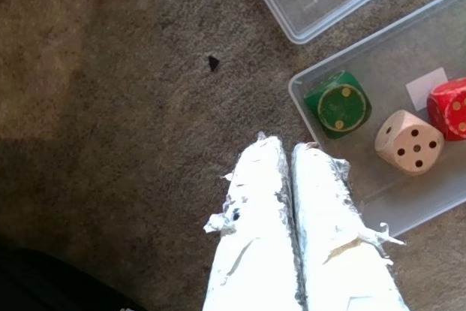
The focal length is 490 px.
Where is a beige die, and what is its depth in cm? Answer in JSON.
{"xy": [410, 142], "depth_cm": 45.5}
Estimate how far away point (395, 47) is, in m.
0.48
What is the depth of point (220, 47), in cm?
48.8
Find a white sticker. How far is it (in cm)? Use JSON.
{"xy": [426, 88], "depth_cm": 49.1}
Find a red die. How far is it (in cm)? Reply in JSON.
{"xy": [462, 108], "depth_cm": 44.8}
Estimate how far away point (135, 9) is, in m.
0.48
